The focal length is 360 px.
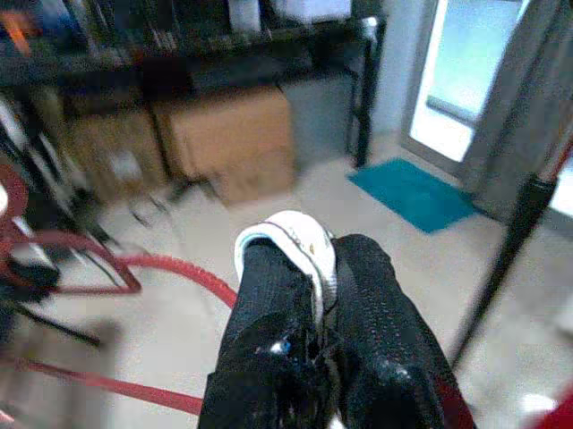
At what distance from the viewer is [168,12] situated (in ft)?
3.495

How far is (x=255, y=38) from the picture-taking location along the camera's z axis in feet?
3.863

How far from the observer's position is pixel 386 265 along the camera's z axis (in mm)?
75

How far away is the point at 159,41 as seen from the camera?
1.099 metres

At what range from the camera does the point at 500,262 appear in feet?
1.536

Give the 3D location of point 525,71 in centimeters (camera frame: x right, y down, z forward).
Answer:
(69.0, -40.4, 104.7)

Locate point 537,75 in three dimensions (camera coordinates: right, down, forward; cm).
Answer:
(71.0, -38.4, 102.3)

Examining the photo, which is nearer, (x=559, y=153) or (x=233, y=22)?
(x=559, y=153)

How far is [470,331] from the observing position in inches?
21.81

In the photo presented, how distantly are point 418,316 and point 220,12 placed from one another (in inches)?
49.34

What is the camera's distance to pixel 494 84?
113.5 cm

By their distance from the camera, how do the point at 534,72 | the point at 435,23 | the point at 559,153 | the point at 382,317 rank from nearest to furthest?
the point at 382,317, the point at 559,153, the point at 534,72, the point at 435,23

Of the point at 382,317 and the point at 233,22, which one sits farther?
the point at 233,22

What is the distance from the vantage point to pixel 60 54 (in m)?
1.064

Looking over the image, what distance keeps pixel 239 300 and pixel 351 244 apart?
27mm

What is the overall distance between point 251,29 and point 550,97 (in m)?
0.929

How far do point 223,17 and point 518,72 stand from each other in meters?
0.904
